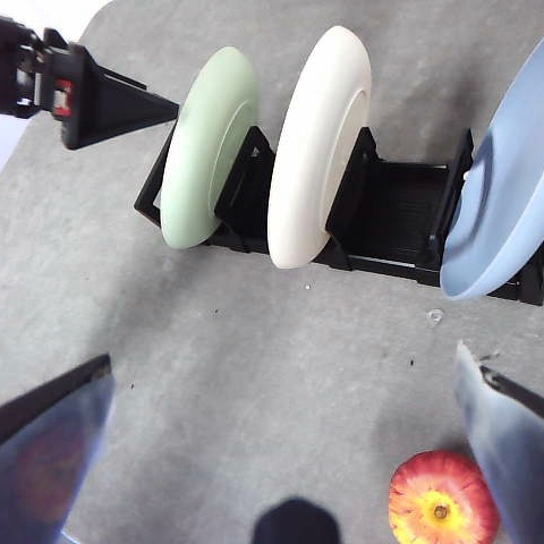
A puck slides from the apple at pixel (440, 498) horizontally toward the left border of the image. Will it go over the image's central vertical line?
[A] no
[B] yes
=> B
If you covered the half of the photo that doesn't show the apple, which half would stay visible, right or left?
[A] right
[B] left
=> A
